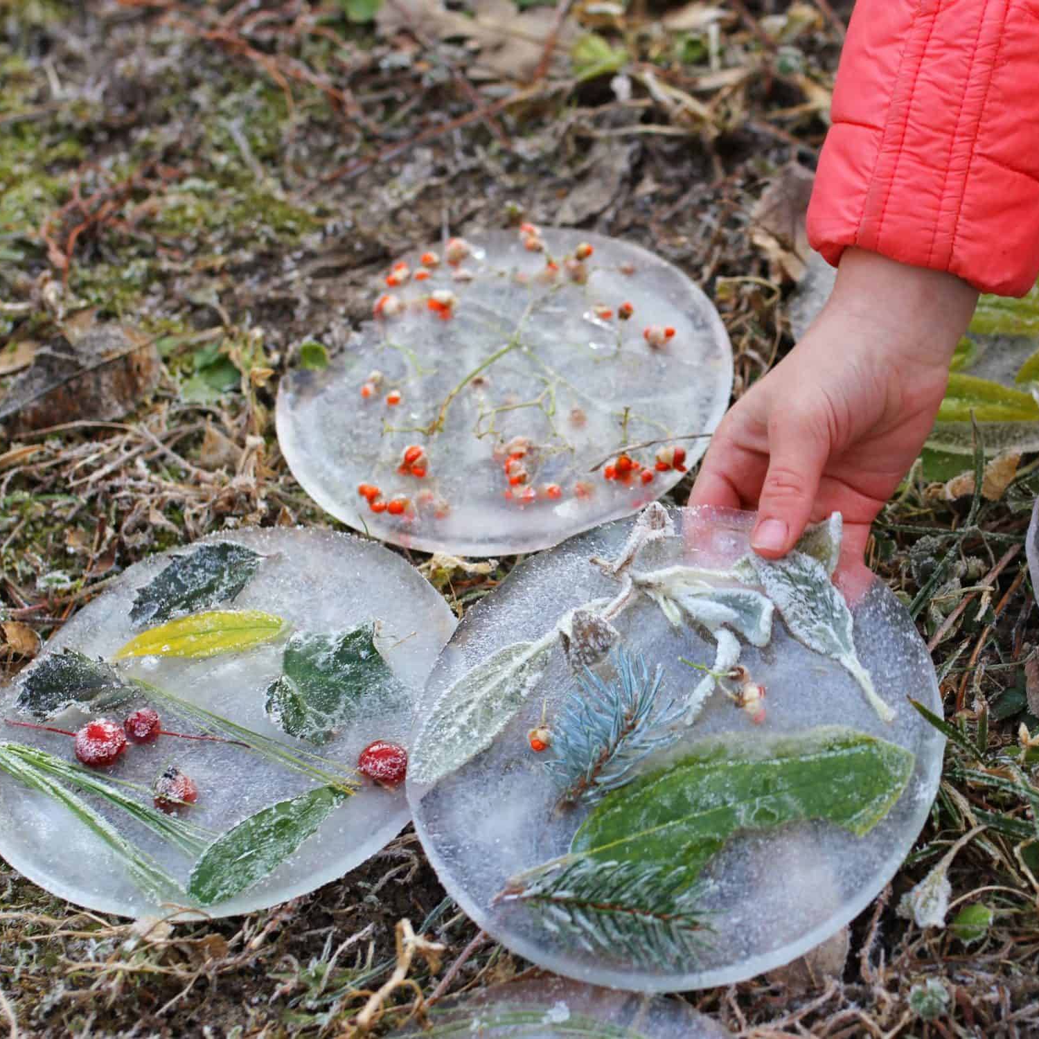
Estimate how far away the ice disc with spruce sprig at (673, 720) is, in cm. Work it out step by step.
Opposite edges: (410, 747), (943, 747)
True size ≈ 18.2 cm
Size in pixels = 943 - 410 = 533 px
Focal length ≈ 2380 px
Depth = focal length · true size / size in pixels = 2380 · 18.2 / 533 = 81.3 cm
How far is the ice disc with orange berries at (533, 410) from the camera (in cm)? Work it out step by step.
Opposite edges: (276, 396), (731, 396)
True size ≈ 18.2 cm
Size in pixels = 731 - 276 = 455 px
Depth = focal length · true size / size in pixels = 2380 · 18.2 / 455 = 95.2 cm
